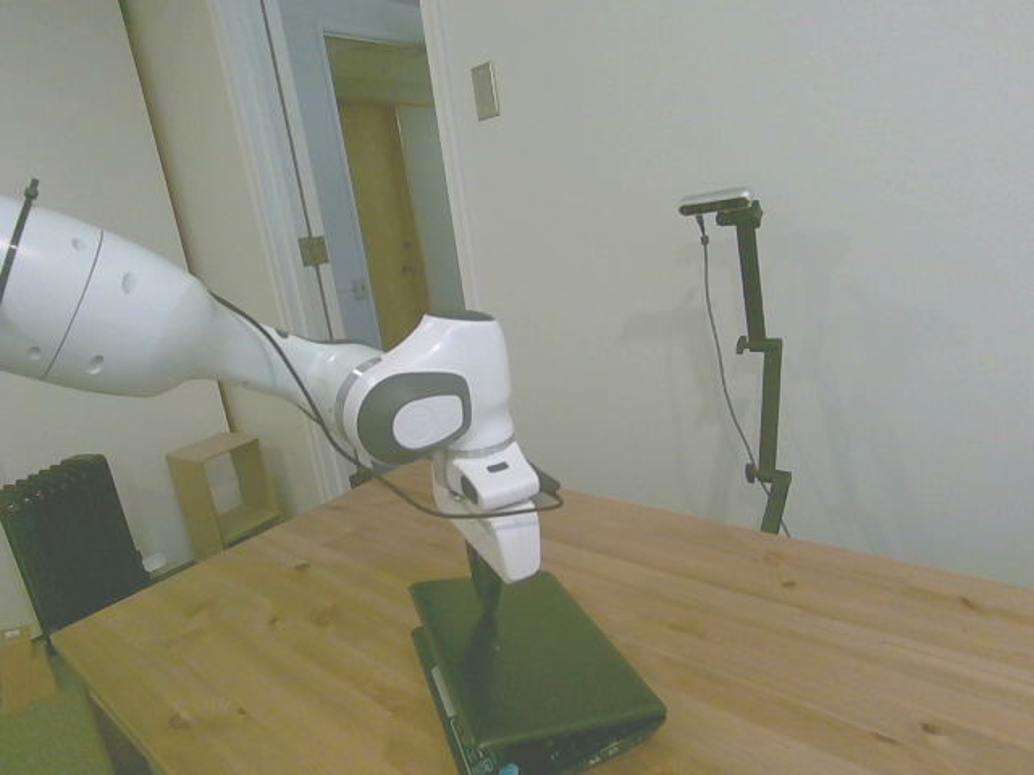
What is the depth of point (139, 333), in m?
0.414
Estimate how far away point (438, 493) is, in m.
0.758
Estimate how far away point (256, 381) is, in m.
0.588
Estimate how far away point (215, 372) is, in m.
0.548
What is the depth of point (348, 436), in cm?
58.1
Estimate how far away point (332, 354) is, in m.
0.636
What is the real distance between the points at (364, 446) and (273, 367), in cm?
12.2
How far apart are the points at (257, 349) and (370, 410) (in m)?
0.126
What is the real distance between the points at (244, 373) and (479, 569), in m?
0.324
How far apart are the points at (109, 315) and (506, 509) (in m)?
0.365
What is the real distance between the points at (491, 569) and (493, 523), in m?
0.122
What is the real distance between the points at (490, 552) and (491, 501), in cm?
7.7
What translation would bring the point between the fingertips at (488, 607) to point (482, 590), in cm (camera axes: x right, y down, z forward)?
-0.6, -2.9, -2.6
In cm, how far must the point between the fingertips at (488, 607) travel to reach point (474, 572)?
5.0
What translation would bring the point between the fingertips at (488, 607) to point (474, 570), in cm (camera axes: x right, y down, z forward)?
-1.6, -4.7, -1.5
